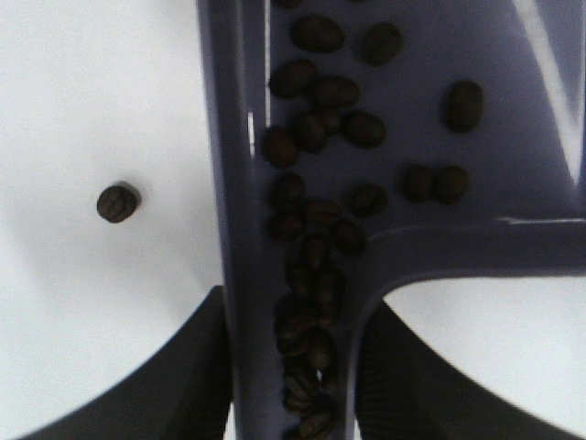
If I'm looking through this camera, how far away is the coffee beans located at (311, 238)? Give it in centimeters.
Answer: Approx. 11.8 cm
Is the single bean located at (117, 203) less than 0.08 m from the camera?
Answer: Nope
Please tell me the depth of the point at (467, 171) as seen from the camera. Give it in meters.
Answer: Approx. 0.115 m
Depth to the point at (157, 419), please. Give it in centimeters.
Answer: Approx. 6.4 cm
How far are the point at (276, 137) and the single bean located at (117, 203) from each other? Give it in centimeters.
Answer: Approx. 4.6 cm
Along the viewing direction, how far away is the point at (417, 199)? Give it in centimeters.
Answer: Approx. 11.5 cm
